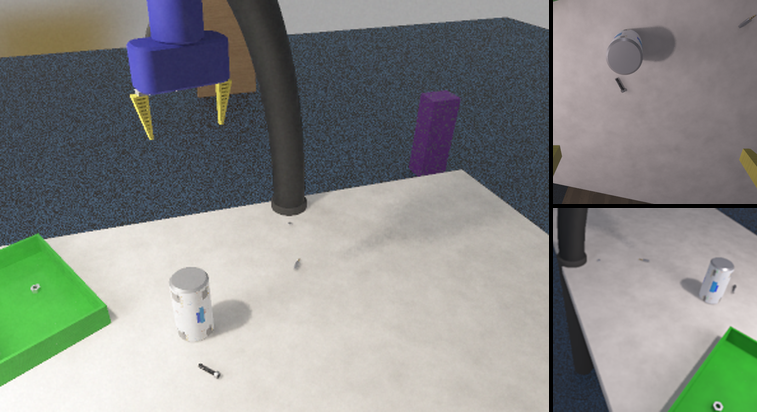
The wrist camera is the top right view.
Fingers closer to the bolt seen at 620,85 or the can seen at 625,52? can
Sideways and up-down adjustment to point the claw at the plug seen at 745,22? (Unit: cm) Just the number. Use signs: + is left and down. [-22.4, -3.5]
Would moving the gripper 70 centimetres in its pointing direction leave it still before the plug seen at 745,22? no
